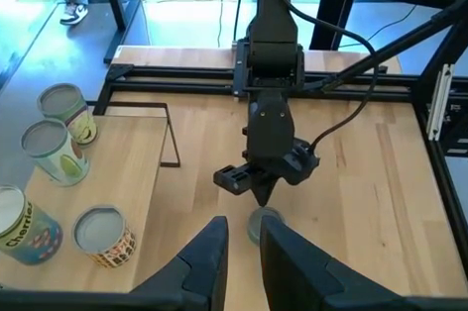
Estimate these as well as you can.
the green-labelled can at column 49, row 145 ahead of fingertips along the gripper's axis:
32.3cm
left or right from the jaws to the green-labelled can at column 49, row 145:
left
